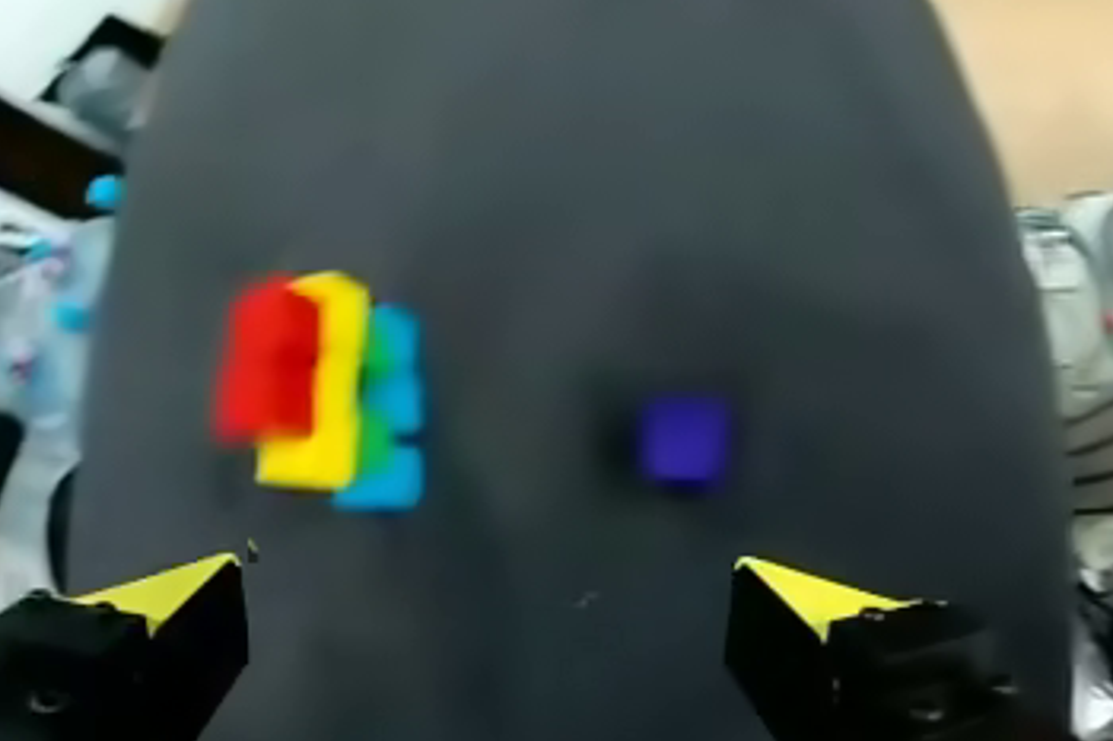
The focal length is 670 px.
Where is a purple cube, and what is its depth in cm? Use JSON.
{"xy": [688, 427], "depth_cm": 26.0}
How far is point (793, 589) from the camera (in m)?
0.085
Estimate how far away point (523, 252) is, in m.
0.356
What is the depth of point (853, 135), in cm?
28.7
